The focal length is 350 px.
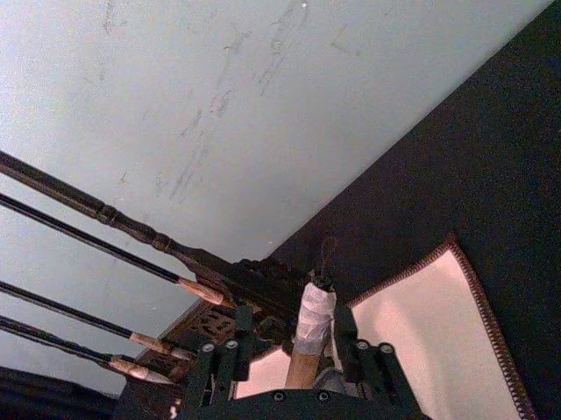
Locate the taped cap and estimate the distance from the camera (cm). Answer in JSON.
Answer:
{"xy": [313, 319], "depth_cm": 14.3}

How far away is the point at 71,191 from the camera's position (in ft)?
0.742

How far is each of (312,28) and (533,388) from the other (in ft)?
0.954

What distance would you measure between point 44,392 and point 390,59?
1112 mm

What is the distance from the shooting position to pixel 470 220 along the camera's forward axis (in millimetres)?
234

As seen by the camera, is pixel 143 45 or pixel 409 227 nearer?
pixel 409 227

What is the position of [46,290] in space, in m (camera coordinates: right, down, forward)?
(-0.422, 0.147, 0.624)

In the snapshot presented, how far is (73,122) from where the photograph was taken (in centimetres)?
37.5

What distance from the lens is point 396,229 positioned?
0.294 meters

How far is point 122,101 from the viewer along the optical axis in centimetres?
35.4

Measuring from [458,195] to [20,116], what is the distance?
17.41 inches

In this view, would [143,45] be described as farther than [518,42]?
Yes

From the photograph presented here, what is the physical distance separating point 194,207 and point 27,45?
237mm

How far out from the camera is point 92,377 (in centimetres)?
90.6

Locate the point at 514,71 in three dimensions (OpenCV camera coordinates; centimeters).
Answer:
(18.1, -10.7, 26.3)

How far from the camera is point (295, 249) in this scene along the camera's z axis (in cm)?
43.8

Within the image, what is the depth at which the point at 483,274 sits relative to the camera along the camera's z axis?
20.7 cm

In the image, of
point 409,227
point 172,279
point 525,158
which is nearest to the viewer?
point 525,158
